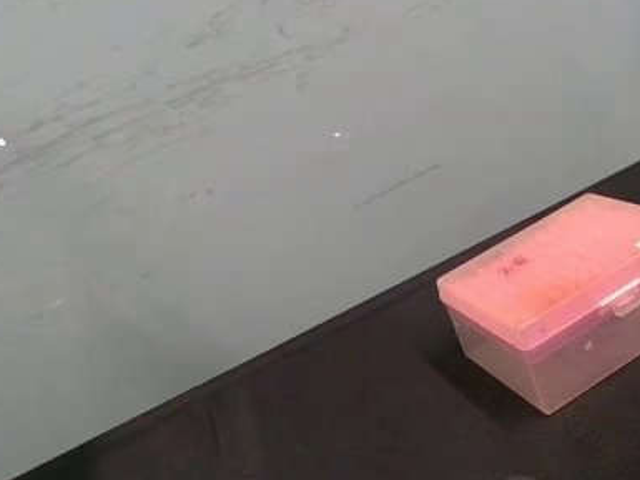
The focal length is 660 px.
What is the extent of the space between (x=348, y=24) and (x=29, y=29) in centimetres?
28.4

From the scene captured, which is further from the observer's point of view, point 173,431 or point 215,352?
point 215,352

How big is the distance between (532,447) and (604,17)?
60.1 centimetres

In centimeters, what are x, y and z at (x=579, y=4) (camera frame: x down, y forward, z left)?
(-25.9, 71.2, -28.4)

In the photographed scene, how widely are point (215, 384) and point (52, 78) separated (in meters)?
0.320

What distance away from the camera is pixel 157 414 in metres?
0.433

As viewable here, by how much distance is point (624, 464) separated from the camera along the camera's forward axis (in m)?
0.258

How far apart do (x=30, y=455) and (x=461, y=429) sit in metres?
0.560

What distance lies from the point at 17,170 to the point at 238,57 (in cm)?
22.3

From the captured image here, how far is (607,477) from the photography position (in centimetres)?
25.5

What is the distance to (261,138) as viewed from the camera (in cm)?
65.9

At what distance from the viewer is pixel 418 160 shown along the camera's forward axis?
71.6 centimetres

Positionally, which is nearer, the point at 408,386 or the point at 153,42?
the point at 408,386

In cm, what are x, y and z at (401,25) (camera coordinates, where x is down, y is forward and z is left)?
(-21.5, 66.2, -8.2)

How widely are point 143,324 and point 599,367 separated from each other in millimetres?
505

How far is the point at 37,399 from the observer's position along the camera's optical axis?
68.5 cm

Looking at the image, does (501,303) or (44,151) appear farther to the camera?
(44,151)

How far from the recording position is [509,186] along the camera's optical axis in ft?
2.497

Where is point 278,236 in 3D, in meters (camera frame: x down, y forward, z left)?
(-0.003, 0.701, 0.043)

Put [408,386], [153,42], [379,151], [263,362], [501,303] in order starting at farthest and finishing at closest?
[379,151], [153,42], [263,362], [408,386], [501,303]

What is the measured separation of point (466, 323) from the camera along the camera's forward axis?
31.6 cm

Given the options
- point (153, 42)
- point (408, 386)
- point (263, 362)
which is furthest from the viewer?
point (153, 42)

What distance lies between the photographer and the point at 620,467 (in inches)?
10.10
